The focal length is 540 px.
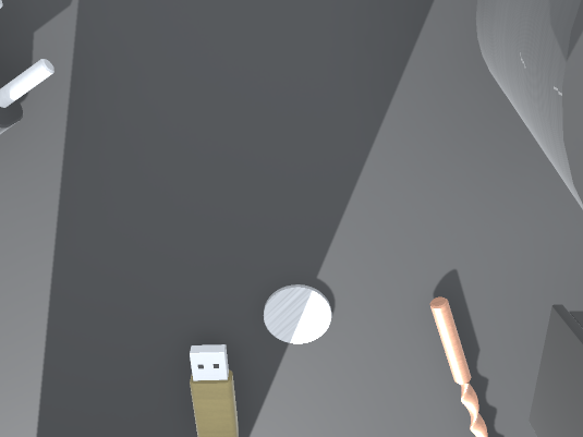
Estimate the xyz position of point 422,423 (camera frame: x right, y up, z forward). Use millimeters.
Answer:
(49, -77, 205)

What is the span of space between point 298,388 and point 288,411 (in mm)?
12

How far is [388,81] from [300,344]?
9.4cm

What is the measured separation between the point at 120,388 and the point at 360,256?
10.1 centimetres

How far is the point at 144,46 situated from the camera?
0.481 feet

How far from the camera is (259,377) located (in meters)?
0.20

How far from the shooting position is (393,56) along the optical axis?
0.485ft

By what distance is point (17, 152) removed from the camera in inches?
6.27

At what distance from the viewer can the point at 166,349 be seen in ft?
0.62

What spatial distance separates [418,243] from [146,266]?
8.8 centimetres

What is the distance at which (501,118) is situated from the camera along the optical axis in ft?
0.51

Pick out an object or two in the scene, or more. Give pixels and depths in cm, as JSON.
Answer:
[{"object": "USB stick", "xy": [214, 398], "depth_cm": 19.0}, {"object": "coin", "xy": [298, 314], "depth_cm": 18.2}]

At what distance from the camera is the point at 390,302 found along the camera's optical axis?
0.597ft

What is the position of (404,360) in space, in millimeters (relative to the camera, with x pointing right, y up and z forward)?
(40, -50, 192)

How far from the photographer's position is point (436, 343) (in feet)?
0.62
